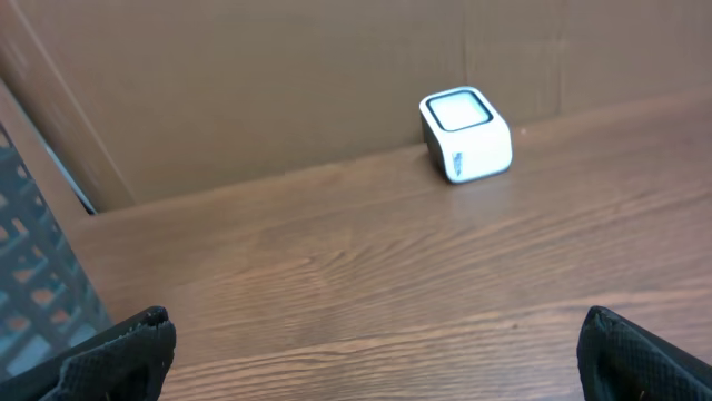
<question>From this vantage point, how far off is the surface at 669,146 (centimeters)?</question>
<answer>roughly 44.0 centimeters</answer>
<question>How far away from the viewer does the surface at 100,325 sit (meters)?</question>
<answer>roughly 0.282 meters</answer>
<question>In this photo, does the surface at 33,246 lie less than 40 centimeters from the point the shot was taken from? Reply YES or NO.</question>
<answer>YES</answer>
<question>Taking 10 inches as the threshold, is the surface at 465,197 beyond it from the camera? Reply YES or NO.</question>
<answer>YES</answer>
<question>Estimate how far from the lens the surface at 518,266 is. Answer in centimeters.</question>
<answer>roughly 32.9 centimeters</answer>
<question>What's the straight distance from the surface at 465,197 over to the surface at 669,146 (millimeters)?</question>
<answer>roughly 259 millimeters</answer>
